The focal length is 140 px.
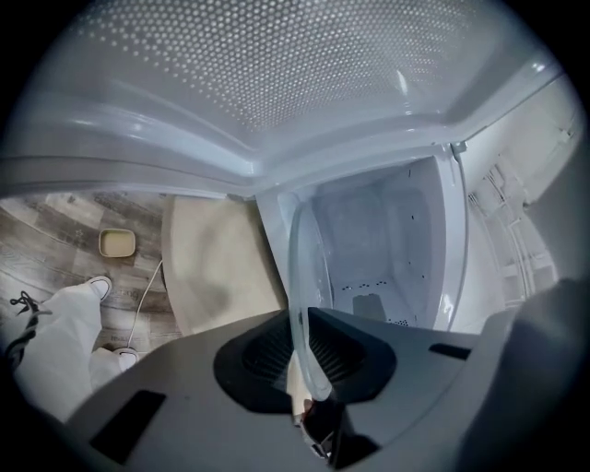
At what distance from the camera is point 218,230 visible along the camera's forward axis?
0.135 meters

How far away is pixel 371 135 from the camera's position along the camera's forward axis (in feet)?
0.296

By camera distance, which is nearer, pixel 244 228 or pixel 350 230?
pixel 244 228

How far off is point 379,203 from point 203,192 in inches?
15.18

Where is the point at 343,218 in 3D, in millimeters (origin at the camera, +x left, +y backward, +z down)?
(-137, -393, -59)

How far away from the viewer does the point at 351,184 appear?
32.3 cm

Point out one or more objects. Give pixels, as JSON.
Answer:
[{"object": "clear glass turntable plate", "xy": [300, 276]}]

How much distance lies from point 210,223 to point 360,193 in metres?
0.362

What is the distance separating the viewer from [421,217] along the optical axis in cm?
18.3

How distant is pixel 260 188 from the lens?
133 millimetres

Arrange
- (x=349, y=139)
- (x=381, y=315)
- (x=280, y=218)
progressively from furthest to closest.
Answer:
(x=381, y=315) > (x=280, y=218) > (x=349, y=139)

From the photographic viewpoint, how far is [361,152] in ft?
0.340

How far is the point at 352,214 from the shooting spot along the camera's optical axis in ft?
1.245

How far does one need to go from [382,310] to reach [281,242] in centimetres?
28.5

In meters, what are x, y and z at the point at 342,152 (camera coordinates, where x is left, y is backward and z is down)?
(-0.040, -0.108, -0.076)

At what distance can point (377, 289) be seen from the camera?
34.3cm

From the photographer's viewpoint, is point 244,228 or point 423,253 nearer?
point 244,228

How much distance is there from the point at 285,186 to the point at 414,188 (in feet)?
0.646
